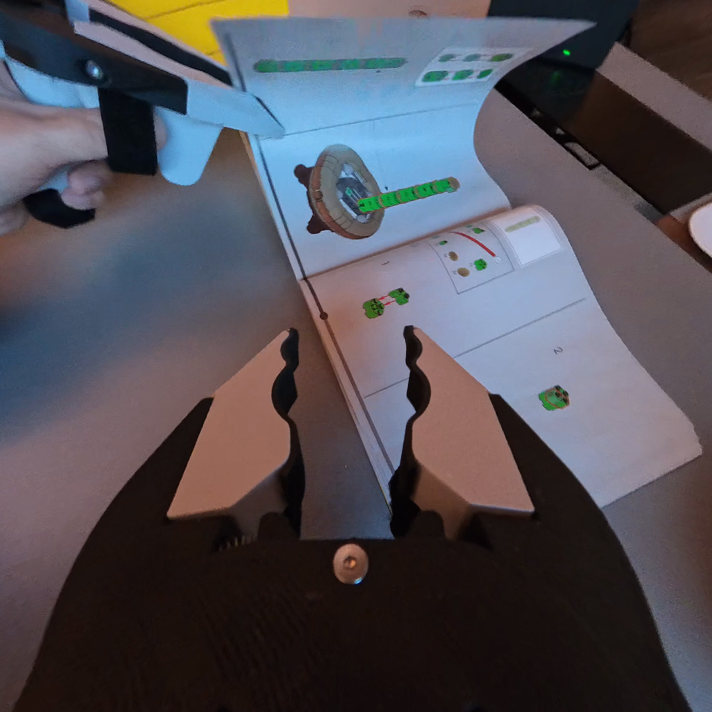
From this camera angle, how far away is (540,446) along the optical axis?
0.247 feet

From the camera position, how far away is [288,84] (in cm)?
16.1

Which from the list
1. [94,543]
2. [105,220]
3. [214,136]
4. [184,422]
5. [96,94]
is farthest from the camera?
[105,220]

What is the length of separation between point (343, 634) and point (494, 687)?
0.020m

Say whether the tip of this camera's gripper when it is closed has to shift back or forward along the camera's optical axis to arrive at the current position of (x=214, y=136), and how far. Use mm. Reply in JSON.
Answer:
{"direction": "forward", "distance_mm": 21}

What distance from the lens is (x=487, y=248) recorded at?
0.668ft

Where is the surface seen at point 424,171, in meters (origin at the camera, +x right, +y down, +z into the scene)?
(0.054, -0.147, 0.238)

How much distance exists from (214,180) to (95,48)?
0.133 metres

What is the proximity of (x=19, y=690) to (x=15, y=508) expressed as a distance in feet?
0.250

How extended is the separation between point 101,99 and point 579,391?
291 millimetres

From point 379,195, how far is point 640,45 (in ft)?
8.726

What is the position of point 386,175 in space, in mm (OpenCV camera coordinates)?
(23, -138, 229)

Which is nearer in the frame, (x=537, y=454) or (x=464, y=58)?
(x=537, y=454)

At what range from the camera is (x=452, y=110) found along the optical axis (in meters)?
0.218

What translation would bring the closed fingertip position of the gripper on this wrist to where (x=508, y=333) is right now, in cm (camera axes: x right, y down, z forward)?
(9.8, -0.1, 3.5)

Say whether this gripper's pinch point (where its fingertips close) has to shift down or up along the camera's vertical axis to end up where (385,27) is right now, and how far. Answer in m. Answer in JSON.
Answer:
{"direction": "up", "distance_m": 0.141}

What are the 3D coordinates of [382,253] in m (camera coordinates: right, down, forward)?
(0.019, -0.074, 0.214)

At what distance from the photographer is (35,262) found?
214 millimetres

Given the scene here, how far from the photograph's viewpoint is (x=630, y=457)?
167mm

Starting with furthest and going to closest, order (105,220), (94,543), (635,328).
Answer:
(105,220), (635,328), (94,543)

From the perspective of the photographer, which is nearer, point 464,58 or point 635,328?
point 464,58

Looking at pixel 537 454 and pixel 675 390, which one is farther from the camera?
pixel 675 390

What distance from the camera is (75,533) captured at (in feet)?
0.492

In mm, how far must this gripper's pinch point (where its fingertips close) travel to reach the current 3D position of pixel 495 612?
122

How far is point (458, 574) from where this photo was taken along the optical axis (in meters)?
0.049

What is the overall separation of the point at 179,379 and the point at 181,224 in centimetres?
12.8

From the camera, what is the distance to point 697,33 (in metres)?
1.716
